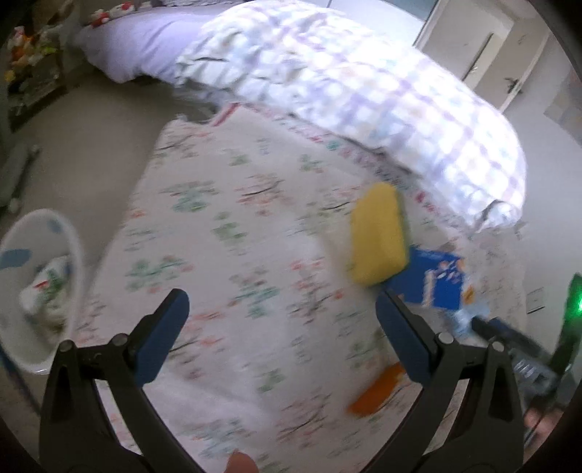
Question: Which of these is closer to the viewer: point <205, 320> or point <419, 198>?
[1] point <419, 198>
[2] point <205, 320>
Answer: 2

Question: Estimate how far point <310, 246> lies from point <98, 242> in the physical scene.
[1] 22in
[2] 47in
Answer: 1

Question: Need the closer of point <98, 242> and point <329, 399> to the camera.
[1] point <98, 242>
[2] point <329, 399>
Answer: 2

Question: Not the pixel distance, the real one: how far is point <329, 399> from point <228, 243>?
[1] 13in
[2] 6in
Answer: 2

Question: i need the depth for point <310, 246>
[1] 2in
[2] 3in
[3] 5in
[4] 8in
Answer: 4

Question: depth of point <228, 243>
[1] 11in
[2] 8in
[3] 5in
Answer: 2

